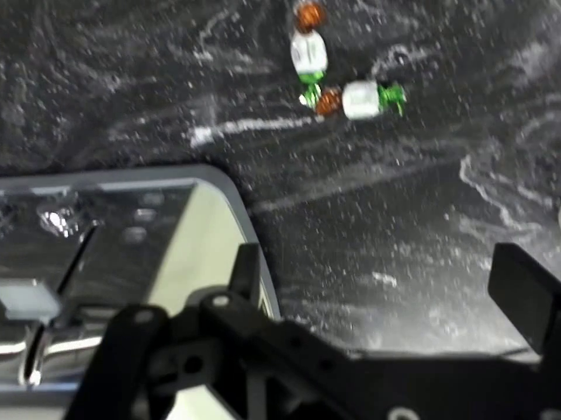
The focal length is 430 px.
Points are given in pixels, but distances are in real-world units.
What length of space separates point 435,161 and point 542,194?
82mm

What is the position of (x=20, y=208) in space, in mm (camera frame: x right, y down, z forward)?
(-186, -1, 314)

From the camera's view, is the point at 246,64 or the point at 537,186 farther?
the point at 537,186

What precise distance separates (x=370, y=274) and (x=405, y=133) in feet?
0.464

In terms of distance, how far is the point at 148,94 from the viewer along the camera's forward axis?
29.6 centimetres

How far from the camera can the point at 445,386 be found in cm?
8.6

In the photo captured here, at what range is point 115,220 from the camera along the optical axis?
0.289 m

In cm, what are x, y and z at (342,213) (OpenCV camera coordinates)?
(4.9, 0.3, 34.0)

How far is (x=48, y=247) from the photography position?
0.287 m

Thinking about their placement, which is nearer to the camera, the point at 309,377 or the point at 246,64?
the point at 309,377

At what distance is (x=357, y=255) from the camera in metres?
0.366

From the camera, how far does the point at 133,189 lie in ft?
1.018

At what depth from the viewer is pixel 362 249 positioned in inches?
14.23

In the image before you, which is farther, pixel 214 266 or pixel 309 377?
pixel 214 266

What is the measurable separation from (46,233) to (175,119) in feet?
0.383

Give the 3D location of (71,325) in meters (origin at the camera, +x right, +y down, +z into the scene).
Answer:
(-0.114, 0.063, 0.238)

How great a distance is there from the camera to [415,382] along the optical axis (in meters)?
0.086

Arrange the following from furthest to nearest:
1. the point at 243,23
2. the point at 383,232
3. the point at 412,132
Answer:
the point at 383,232 > the point at 412,132 > the point at 243,23

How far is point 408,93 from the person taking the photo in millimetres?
271

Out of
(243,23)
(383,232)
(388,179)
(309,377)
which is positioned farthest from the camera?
(383,232)

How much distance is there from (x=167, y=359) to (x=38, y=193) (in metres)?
0.268

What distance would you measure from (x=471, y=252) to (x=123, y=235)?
0.872 feet

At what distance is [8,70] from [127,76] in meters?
0.084
